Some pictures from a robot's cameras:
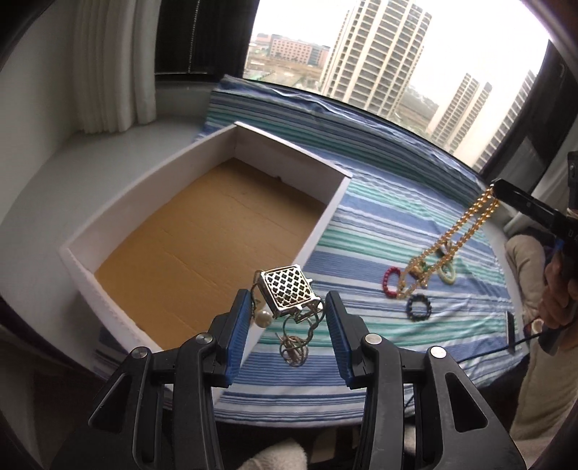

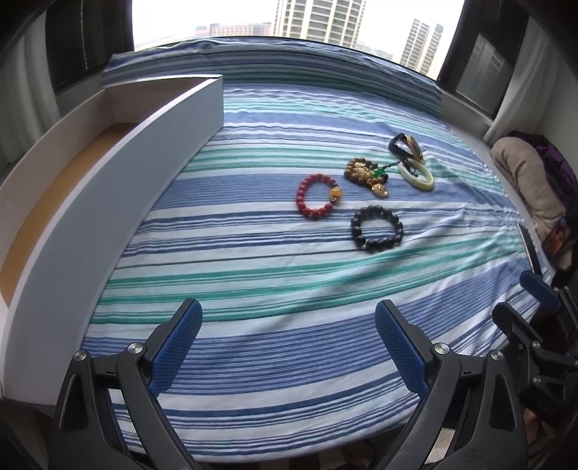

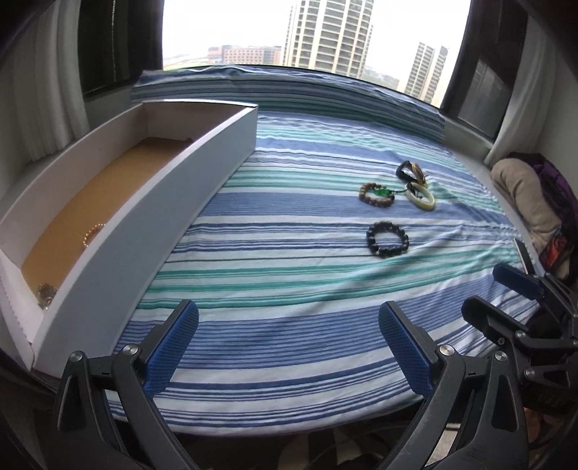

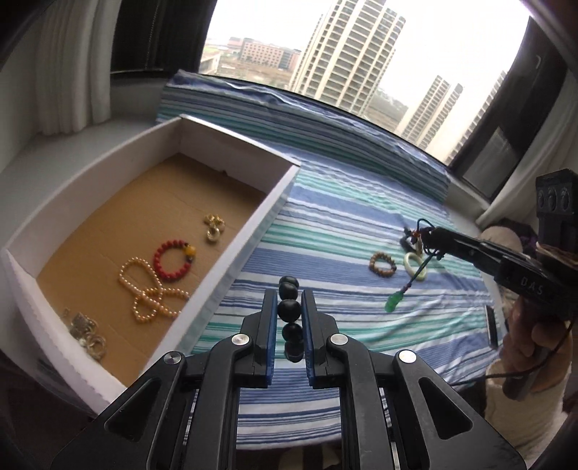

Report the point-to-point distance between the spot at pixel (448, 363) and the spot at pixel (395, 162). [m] About 0.700 meters.
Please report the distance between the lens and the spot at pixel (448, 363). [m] About 0.343 meters.
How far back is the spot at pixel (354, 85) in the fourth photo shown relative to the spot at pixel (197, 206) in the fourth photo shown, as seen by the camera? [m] About 0.284 meters.
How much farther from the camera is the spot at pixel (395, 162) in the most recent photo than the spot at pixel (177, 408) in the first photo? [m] 0.698 meters.
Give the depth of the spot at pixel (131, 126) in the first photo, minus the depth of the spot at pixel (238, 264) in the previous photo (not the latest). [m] 0.313 meters.
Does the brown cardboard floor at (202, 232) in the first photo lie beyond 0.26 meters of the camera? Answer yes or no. Yes.
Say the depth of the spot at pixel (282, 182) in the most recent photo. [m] About 0.362 meters.
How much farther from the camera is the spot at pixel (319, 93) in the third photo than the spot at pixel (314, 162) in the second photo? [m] 0.281 meters.
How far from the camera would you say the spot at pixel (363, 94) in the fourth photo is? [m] About 0.706 meters.
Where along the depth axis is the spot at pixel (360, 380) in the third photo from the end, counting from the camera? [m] About 0.166 meters.
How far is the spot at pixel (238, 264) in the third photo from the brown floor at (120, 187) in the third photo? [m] About 0.284 meters.
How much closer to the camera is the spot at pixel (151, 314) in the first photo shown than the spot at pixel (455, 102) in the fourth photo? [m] 0.374 meters.
